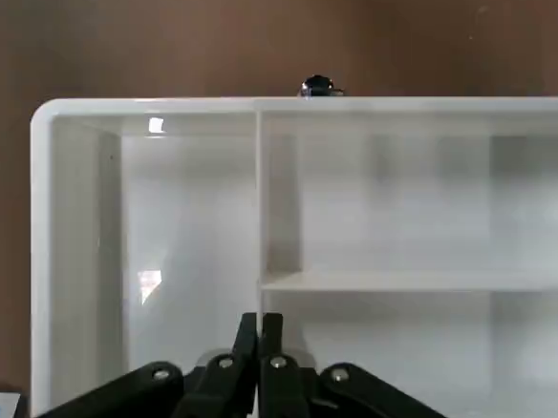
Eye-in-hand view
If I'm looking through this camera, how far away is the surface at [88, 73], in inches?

Its depth is about 11.4 inches.

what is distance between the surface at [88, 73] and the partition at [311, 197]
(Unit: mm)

They're about 225 millimeters apart.

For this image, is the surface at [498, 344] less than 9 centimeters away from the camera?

No

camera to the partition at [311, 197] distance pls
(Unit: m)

About 0.171 meters from the camera.

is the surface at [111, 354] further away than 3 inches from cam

Yes

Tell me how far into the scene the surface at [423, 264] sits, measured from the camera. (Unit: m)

The depth is 0.170 meters.

